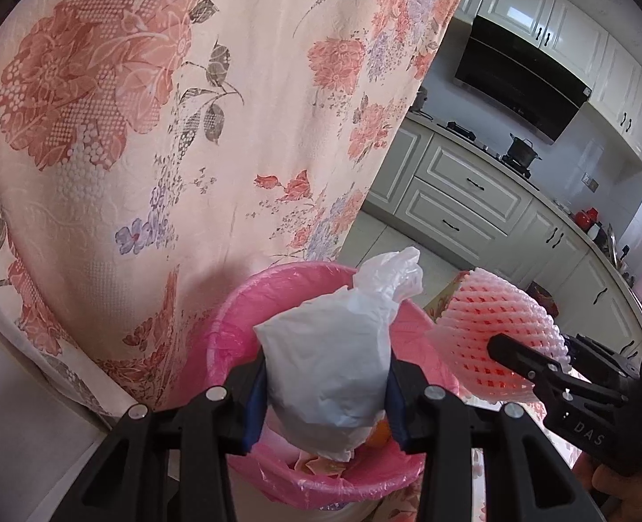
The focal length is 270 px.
Q1. Compare the depth of pixel (158, 430) and pixel (438, 137); which is closer to the camera?
A1. pixel (158, 430)

Q2. dist pixel (432, 353) to pixel (537, 143), in millimetres? Digits only.
A2. 2189

Q3. Work out how far pixel (537, 143) is from the camera's viewpoint. Give it in millimetres. Digits only.
A3. 1458

Q4. Find which of pixel (163, 364) and pixel (101, 174) lies farther from the camera.
A4. pixel (163, 364)

Q5. Distance of pixel (432, 353) from the lens, in millimetres? Digits only.
A5. 269

Q6. Pixel (477, 81) is how far from the camera, in millimetres? Digits only.
A6. 1429

Q7. How far apart, point to point, are pixel (163, 364) and pixel (101, 174), in millimetres? Digits only.
A7. 158

